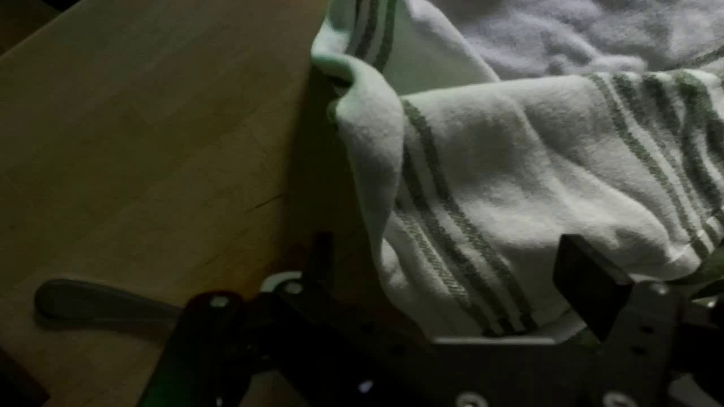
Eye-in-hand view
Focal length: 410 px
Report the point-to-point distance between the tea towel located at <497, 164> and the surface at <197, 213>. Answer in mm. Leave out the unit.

153

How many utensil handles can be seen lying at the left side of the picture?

Just one

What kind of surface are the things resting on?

They are on a brown surface that looks like wood.

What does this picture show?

A dim close-up view shows a crumpled white cloth with dark stripes, a metal utensil handle at the left, and black gripper parts along the bottom.

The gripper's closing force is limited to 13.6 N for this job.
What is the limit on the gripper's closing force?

The closing force is limited to 13.6 N.

